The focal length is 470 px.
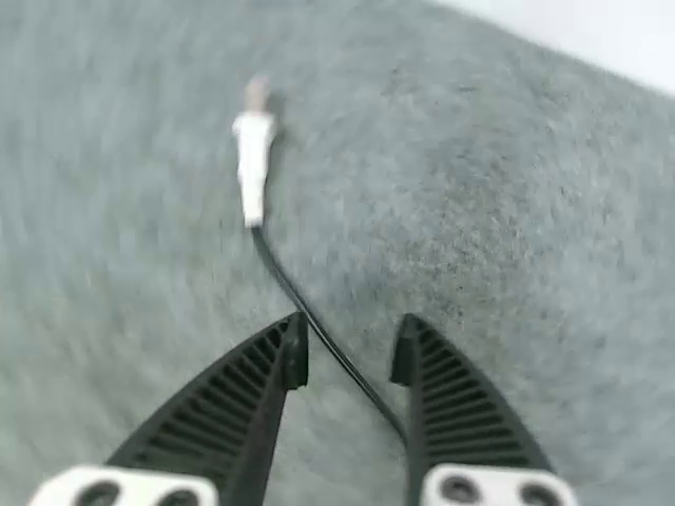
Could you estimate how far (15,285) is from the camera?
170 mm

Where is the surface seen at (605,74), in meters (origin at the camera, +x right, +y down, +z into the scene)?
(0.142, -0.099, 0.262)

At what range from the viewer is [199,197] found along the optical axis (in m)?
0.19

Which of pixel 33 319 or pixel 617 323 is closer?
pixel 33 319

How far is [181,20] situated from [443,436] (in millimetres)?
198

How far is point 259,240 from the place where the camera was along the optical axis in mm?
195

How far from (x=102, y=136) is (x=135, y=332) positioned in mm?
78

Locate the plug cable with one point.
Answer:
[276, 276]

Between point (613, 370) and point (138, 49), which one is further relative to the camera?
point (613, 370)

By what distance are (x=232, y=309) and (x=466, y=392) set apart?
0.376ft

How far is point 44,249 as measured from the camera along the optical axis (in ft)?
0.57

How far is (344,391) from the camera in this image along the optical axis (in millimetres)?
192

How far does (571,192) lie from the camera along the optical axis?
240 mm

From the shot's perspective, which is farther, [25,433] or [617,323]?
[617,323]

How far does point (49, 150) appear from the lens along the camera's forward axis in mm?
181

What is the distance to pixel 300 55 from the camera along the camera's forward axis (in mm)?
216

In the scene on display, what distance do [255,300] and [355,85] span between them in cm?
10.9

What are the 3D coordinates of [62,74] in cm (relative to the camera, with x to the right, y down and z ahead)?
(-11.2, -7.0, 18.7)
